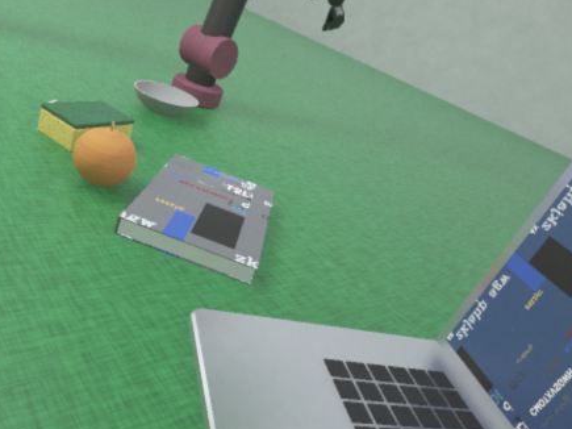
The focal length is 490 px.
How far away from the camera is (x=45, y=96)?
644 millimetres

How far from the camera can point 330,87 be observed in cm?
163.8

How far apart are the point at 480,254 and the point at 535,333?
37.2 cm

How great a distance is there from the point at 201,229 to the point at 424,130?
121.3 centimetres

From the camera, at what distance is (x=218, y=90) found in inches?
34.95

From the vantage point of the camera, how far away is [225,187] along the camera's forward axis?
55.9 cm

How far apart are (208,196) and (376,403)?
26.9 centimetres

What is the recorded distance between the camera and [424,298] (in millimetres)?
548

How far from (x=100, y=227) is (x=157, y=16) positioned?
145.6 cm

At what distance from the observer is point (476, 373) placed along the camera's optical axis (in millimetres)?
412

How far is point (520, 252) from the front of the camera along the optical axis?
16.08 inches

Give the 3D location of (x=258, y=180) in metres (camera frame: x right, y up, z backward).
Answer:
(-0.039, 0.046, -0.666)

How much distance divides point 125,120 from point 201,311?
0.316 meters

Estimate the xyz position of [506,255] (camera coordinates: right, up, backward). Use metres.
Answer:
(0.176, -0.033, -0.418)

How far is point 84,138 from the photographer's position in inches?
18.13

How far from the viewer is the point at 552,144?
7.582 feet

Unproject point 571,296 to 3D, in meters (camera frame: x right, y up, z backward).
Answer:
(0.196, -0.057, -0.365)
